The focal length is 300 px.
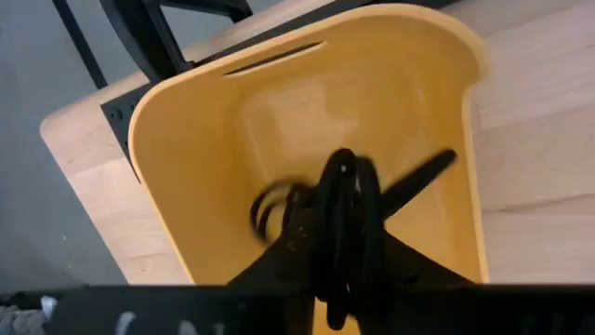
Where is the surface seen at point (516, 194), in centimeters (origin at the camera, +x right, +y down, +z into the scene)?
(12.2, 1.4, 16.8)

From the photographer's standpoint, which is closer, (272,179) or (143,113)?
(143,113)

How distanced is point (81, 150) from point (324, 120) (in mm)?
227

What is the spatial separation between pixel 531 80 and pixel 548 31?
0.072 ft

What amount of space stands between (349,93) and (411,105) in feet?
0.12

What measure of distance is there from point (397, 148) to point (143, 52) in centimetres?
14.9

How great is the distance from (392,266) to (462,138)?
8.2 cm

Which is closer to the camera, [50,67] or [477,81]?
[477,81]

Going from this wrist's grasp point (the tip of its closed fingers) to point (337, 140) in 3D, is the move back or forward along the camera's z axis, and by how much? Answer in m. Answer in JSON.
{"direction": "forward", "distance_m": 0.076}

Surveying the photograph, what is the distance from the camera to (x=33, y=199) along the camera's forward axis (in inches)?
67.65

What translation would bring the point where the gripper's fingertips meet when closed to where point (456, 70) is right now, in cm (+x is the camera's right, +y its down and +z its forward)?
(4.8, -5.6, 0.1)

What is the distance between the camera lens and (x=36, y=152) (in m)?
1.55

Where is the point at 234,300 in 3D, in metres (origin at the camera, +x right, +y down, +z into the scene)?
(-0.008, 0.015, 0.035)

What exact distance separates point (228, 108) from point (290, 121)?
4.0 centimetres

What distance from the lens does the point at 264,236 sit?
220 mm

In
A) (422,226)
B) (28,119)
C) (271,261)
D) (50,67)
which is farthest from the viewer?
(28,119)

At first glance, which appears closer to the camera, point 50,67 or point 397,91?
point 397,91

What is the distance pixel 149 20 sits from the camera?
0.529 feet

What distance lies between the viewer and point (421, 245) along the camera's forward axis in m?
0.20

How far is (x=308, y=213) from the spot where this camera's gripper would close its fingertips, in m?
0.01

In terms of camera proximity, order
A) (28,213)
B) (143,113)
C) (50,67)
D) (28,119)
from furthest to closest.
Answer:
(28,213) → (28,119) → (50,67) → (143,113)

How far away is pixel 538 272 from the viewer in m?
0.18

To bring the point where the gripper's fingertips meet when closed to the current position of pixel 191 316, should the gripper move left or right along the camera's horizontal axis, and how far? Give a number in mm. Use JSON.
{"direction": "left", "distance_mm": 23}

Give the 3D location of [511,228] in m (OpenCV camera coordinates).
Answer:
(0.125, 0.034, 0.176)

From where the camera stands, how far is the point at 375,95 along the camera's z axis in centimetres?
17.1

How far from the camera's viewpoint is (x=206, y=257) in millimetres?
171

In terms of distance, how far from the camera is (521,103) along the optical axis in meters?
0.15
